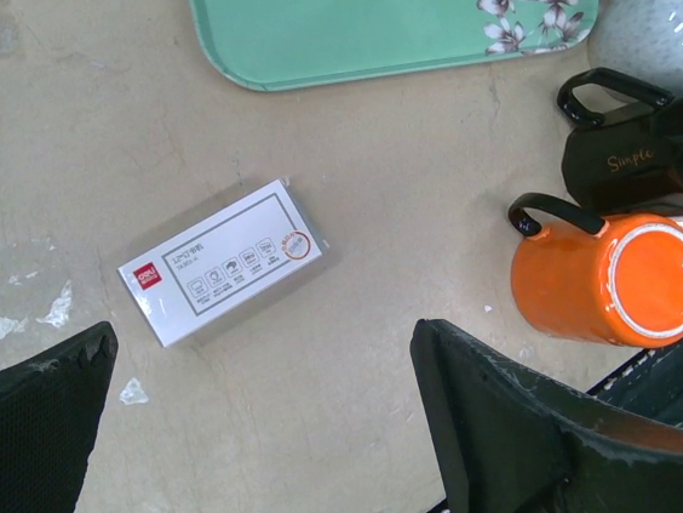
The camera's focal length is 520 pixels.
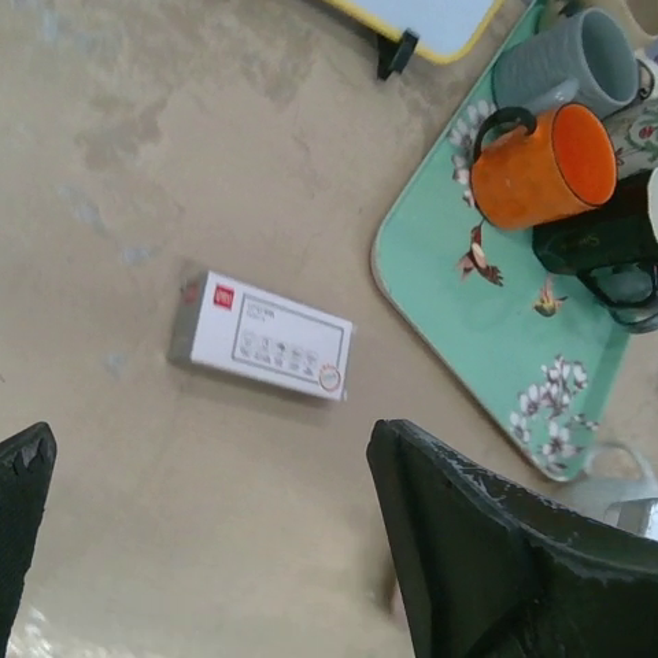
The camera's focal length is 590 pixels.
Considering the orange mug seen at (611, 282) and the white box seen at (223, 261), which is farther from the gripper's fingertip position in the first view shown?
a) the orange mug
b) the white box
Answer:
a)
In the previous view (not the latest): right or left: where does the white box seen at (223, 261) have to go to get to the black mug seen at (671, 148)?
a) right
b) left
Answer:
a)
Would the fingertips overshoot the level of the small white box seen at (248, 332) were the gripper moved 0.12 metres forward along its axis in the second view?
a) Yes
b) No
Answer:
b)
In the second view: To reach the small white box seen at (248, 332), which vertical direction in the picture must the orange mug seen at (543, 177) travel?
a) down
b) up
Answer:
a)
